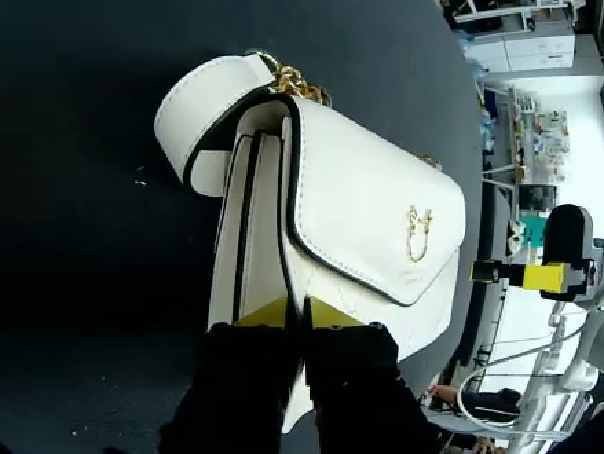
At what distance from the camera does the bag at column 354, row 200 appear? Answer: It's about 11.0 centimeters away.
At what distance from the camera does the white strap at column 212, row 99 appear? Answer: It's about 9.0 centimeters away.
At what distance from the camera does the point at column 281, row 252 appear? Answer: It's about 9.7 centimeters away.
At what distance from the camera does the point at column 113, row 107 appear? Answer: It's about 8.5 centimeters away.
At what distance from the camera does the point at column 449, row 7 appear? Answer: It's about 252.4 centimeters away.
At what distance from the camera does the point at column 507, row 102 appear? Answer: It's about 360.4 centimeters away.
